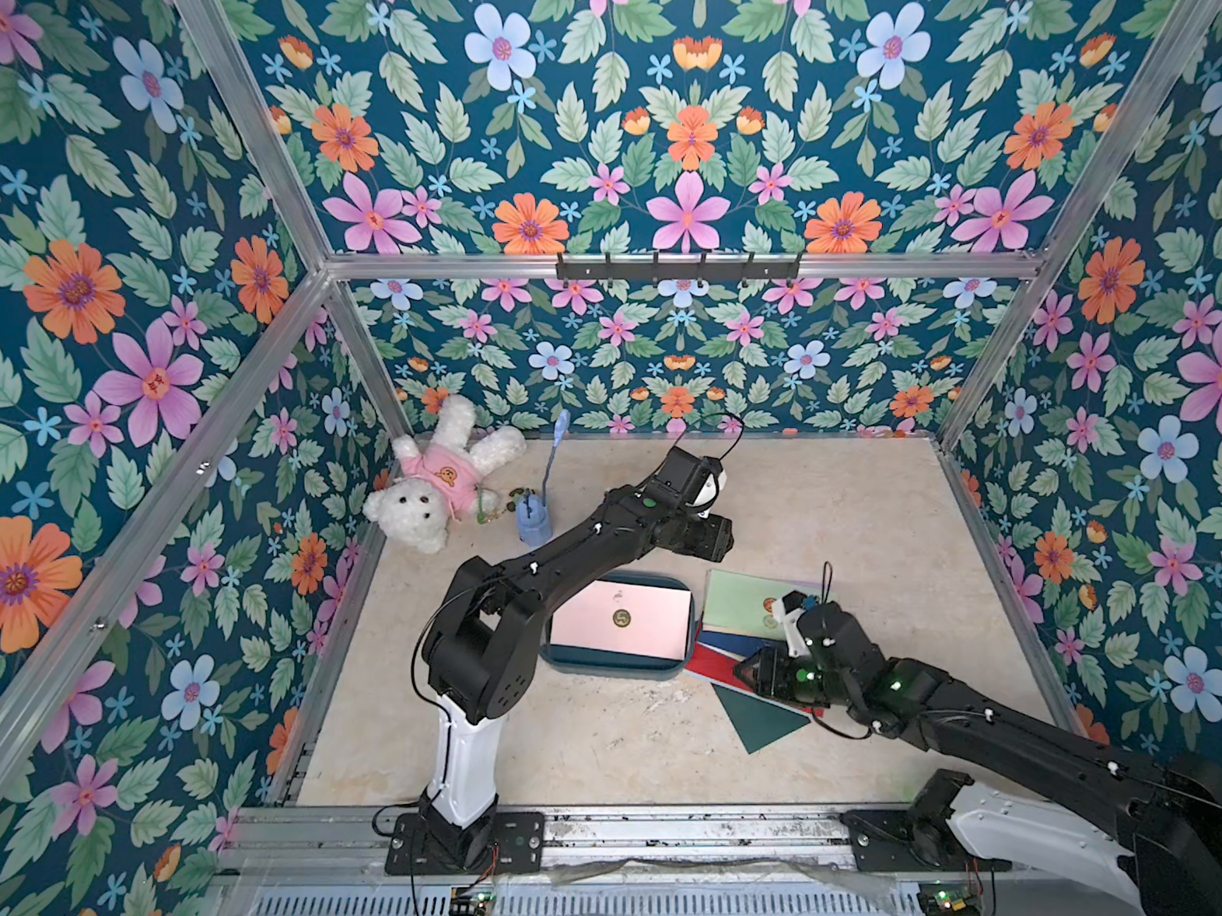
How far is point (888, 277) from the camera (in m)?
0.990
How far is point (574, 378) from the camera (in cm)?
114.9
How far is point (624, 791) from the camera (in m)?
0.800
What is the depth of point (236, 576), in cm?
78.8
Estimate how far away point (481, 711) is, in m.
0.512
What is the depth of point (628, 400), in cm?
119.3
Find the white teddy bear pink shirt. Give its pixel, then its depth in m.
(434, 485), 1.032 m
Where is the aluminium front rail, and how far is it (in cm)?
(281, 868), 77.1 cm
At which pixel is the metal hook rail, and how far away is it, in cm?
(607, 271), 93.3 cm
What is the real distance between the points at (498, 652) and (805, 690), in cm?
40.2
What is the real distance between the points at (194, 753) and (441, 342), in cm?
73.3
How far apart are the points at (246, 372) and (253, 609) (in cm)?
33.5
